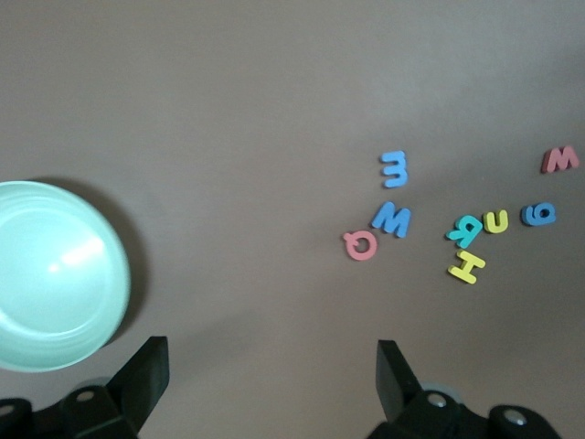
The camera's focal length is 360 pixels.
Estimate how far pixel column 522, row 331 lies from pixel column 502, row 233 in the physical scene. (in centimetres) Roughly is fine. Don't use digits.
twelve centimetres

Roughly how far is pixel column 188, row 196 from the mint green plate at column 45, row 274 in the actual scene, in centimetres? Roughly is fine. Don't use digits. Answer none if you can't see it.
eighteen centimetres

